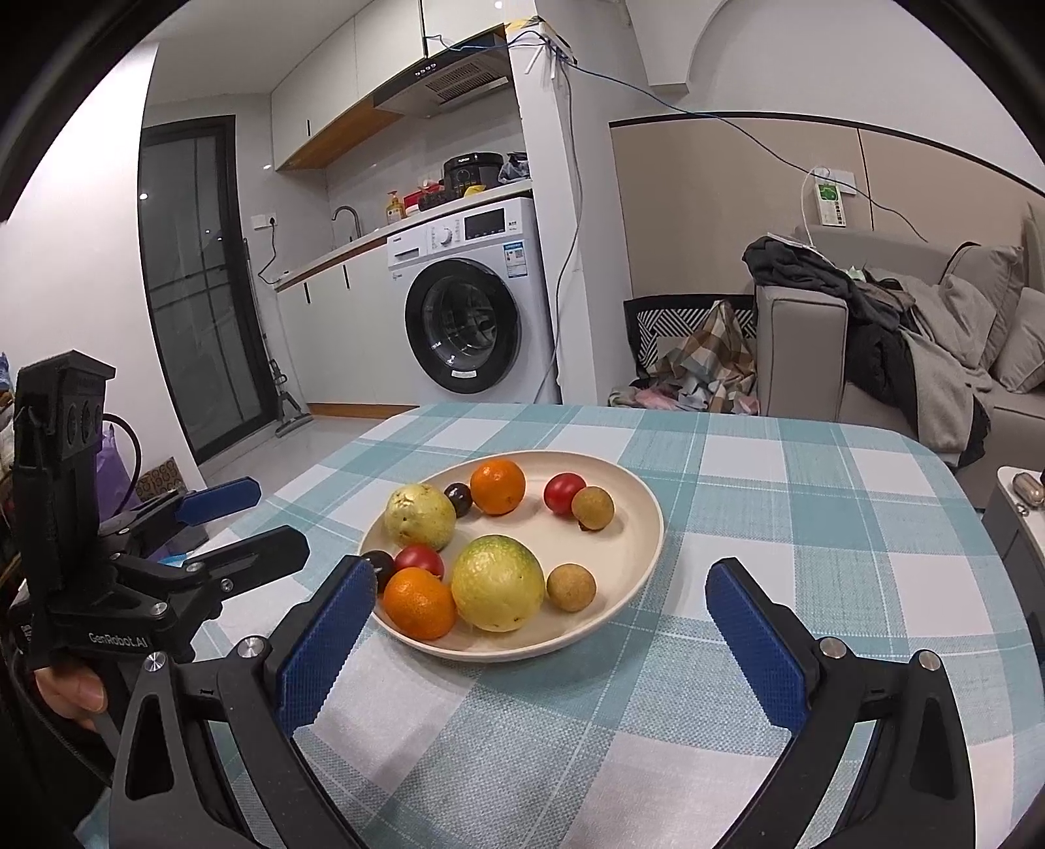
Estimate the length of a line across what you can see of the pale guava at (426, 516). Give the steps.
True size ≈ 4.8 cm
Endpoints: (384, 509), (456, 522)
Size in the image = √((456 − 384)² + (522 − 509)²) = 73 px
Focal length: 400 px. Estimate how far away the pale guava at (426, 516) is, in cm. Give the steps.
Distance from the camera = focal length × true size / size in the image = 400 × 4.8 / 73 = 26.3 cm
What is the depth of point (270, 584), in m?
0.253
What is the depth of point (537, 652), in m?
0.165
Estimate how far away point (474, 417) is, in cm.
50.3
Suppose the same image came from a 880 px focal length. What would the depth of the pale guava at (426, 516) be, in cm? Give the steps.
Distance from the camera = focal length × true size / size in the image = 880 × 4.8 / 73 = 57.9 cm
